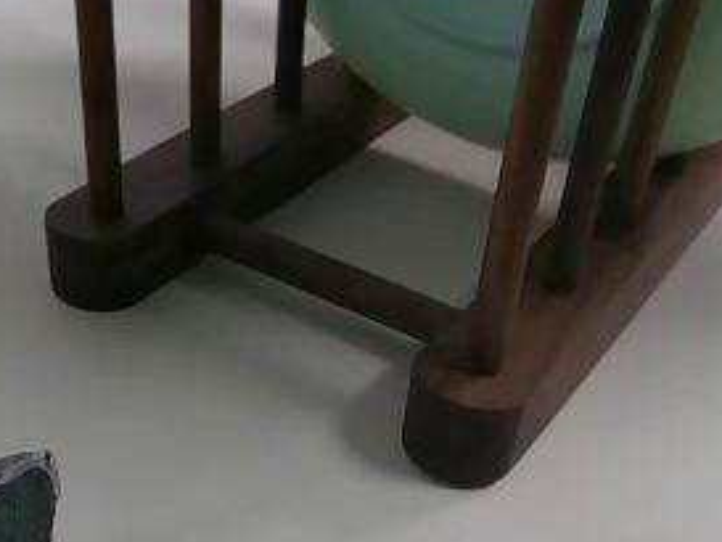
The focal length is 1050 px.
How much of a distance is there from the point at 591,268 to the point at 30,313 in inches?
5.06

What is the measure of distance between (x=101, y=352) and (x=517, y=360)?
0.300 ft

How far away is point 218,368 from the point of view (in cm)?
22.9

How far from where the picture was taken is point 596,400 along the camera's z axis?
0.234 meters

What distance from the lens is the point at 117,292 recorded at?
24.2cm

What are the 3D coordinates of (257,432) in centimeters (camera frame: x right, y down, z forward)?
(-2.1, 3.3, 21.2)

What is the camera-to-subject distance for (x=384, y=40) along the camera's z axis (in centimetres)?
27.3

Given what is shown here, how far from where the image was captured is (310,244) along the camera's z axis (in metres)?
0.278

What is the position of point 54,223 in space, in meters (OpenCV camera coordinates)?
(-0.070, -0.011, 0.240)

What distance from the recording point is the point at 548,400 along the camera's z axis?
213 millimetres

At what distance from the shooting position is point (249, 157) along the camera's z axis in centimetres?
27.2

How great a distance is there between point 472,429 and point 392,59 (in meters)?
0.117

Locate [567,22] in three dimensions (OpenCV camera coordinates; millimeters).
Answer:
(32, -39, 171)

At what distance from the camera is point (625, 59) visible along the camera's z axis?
204mm

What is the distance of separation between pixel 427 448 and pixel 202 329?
2.65 inches

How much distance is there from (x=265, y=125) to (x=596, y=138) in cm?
10.7

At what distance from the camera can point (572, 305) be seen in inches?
8.88

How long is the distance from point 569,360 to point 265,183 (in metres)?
0.104
